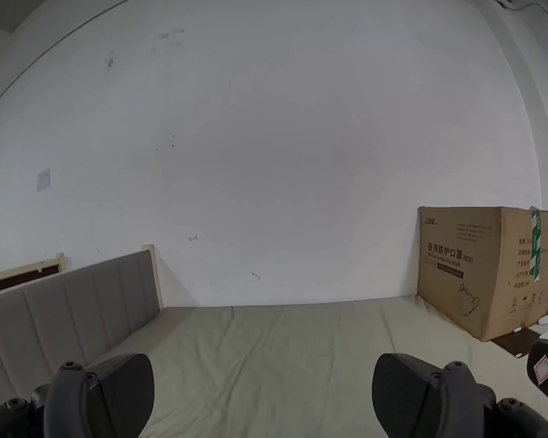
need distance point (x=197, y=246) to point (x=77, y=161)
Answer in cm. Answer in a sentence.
Point (x=77, y=161) lies at a distance from point (x=197, y=246) of about 115.6 cm.
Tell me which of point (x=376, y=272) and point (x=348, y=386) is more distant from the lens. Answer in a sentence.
Of point (x=376, y=272) and point (x=348, y=386), the one with the larger depth is point (x=376, y=272).
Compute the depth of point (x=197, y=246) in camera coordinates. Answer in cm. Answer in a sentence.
The scene depth at point (x=197, y=246) is 122.8 cm.
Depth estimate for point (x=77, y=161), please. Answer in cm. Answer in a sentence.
From where the picture was taken, point (x=77, y=161) is about 126.3 cm away.
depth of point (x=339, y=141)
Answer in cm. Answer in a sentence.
From the look of it, point (x=339, y=141) is 118.1 cm from the camera.
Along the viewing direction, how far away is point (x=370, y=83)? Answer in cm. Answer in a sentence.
The scene depth at point (x=370, y=83) is 115.8 cm.
